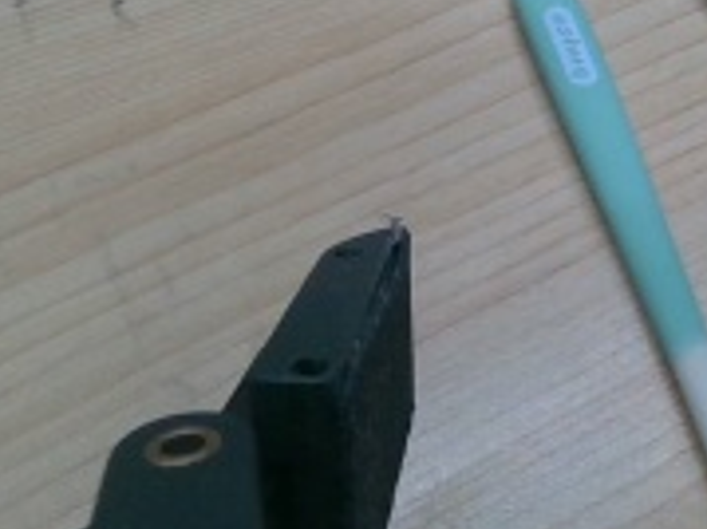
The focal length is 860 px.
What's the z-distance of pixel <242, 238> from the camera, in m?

0.184 m

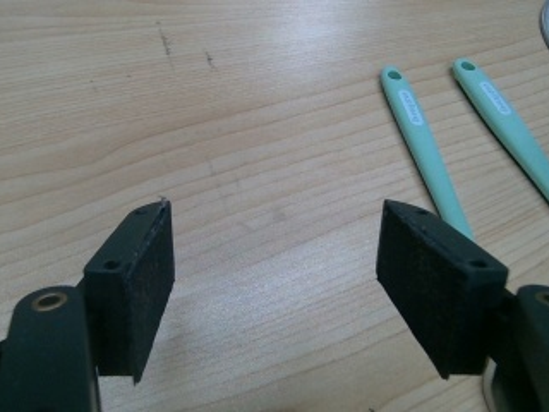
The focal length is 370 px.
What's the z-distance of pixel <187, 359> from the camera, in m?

0.131 m

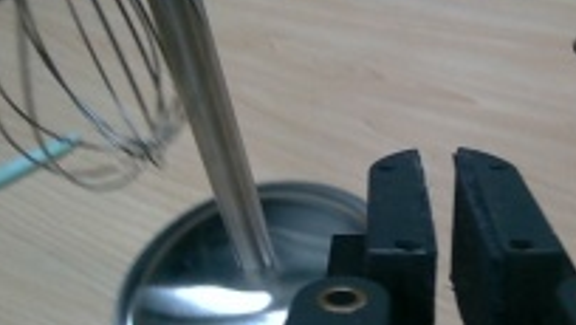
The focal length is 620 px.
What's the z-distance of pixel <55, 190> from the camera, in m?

0.403 m

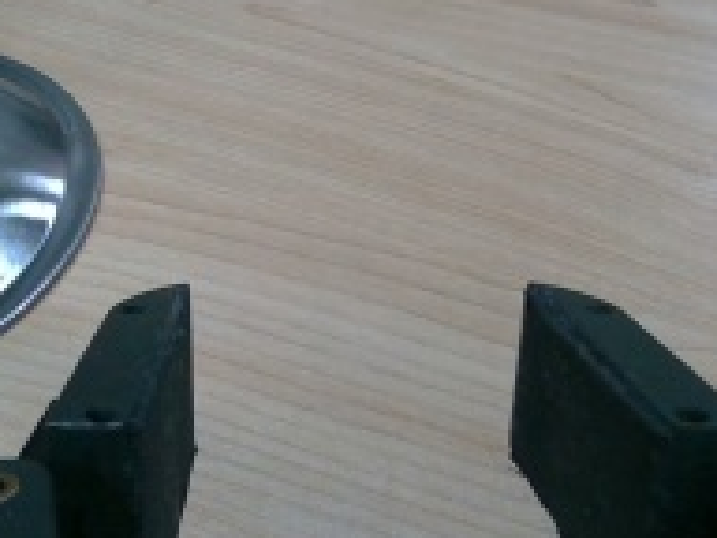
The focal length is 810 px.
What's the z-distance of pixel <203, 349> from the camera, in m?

0.202 m

